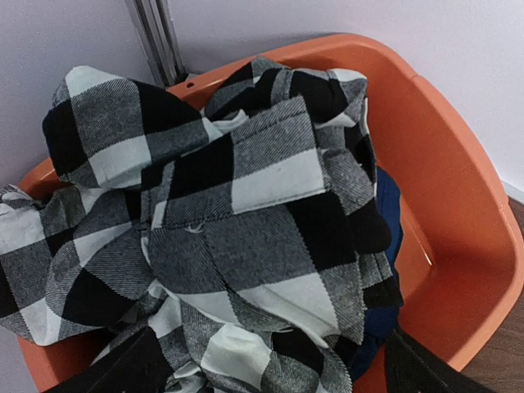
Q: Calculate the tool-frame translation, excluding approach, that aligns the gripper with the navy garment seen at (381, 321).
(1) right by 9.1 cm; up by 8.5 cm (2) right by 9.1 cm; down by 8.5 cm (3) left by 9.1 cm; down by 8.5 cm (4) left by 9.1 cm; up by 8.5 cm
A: 2
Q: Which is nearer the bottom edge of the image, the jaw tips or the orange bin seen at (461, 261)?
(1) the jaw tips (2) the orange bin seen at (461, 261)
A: 1
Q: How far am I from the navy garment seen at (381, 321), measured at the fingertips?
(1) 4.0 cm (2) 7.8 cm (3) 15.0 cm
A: 3
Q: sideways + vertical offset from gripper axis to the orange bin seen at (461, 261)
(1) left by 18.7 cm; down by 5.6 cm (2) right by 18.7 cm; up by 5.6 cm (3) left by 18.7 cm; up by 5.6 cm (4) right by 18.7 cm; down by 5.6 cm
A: 4
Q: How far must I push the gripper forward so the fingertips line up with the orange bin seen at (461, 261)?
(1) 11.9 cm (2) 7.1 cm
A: 1
